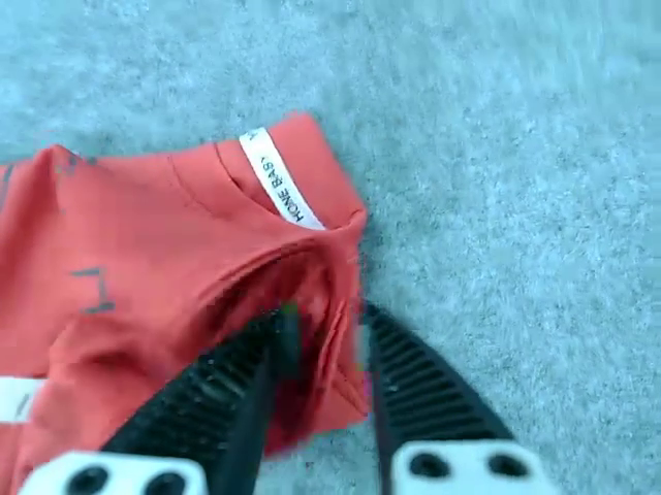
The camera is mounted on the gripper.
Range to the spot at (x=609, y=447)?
22.6 cm

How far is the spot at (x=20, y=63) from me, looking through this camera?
19.2 cm

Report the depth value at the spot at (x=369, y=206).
21.5 cm

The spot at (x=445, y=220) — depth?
22.2 cm

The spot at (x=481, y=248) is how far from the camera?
22.4 cm

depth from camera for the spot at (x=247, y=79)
21.1 cm

